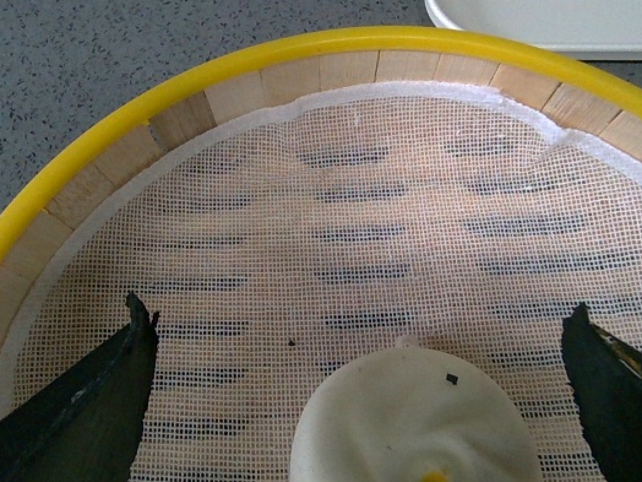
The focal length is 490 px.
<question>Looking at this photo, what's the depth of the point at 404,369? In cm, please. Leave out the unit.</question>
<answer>11.1</answer>
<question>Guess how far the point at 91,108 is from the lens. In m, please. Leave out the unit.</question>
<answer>0.198</answer>
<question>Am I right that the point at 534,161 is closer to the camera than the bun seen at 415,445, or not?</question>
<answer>no</answer>
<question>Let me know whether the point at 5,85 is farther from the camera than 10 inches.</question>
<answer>no</answer>
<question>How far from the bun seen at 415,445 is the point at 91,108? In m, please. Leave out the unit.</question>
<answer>0.178</answer>
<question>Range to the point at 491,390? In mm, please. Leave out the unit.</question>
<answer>109</answer>
